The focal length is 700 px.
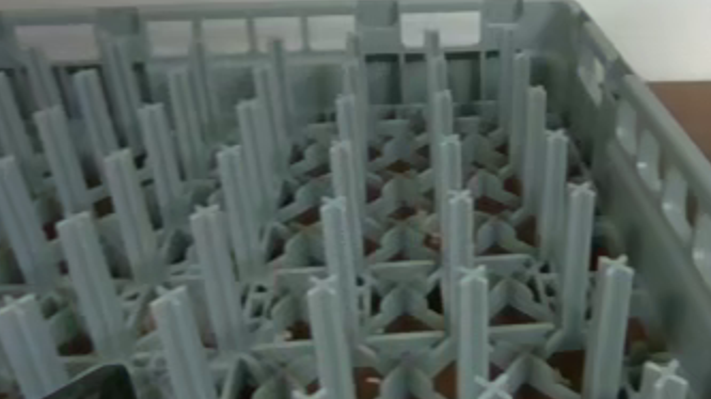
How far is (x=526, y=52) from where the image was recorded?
1.677 ft

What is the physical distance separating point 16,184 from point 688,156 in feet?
1.045

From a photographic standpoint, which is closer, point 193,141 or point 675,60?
point 193,141

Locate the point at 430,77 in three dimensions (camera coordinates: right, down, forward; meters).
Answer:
(0.057, -0.091, 0.515)

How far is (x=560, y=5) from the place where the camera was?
489 millimetres

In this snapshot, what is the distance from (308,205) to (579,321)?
194 millimetres

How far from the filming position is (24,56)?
531mm

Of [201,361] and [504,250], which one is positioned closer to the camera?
[201,361]

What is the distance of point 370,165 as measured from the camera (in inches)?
18.76

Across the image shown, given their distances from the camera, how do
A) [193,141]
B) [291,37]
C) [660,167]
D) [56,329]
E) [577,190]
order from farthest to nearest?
[291,37]
[193,141]
[56,329]
[660,167]
[577,190]

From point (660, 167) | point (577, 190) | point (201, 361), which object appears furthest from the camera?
point (660, 167)

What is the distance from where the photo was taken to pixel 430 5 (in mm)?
514

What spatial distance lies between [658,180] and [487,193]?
5.06 inches

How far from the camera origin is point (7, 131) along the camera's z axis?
48.1cm

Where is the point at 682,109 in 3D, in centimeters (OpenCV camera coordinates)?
(27.2, -7.4, 54.1)

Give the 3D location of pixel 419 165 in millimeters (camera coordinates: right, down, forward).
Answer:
(45, -24, 475)

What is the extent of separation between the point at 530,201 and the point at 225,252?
0.618 feet

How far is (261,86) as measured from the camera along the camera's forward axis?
0.487 meters

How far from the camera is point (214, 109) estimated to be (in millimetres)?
523

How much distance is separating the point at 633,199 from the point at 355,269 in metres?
0.153

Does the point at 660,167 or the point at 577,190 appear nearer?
the point at 577,190

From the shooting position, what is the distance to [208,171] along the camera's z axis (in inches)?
19.30

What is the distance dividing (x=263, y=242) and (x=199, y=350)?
0.494 feet
